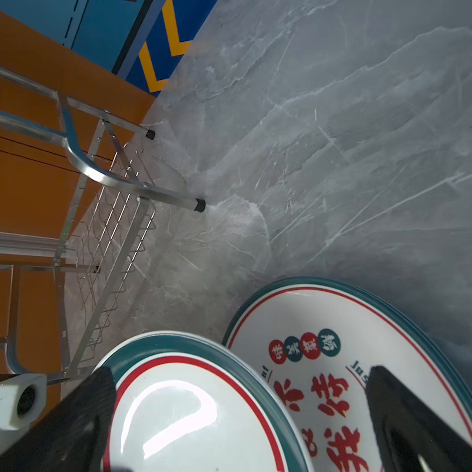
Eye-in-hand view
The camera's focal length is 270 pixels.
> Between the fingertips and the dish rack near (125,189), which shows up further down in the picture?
the fingertips
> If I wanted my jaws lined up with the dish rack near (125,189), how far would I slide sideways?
left 4.9 inches
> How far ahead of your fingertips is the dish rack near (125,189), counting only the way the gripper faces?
8.4 inches
